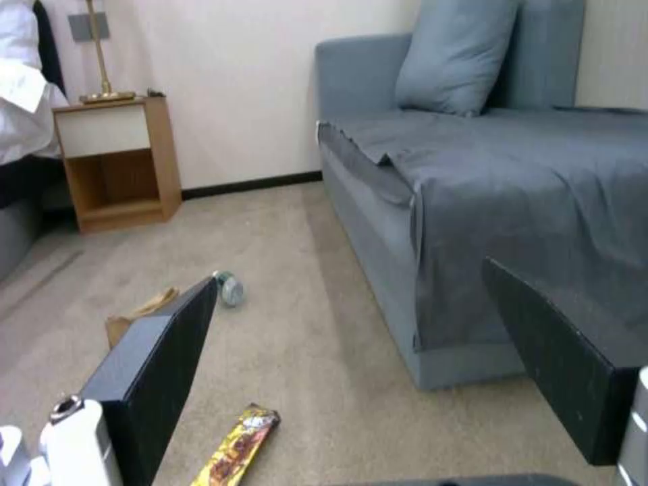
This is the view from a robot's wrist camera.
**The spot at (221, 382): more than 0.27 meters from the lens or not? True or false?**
True.

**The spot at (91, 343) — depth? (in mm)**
831 millimeters.

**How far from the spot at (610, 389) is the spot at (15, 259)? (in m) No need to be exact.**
1.76 meters.

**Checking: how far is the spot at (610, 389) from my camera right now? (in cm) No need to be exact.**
7 centimeters.

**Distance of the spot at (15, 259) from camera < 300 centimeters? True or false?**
True.

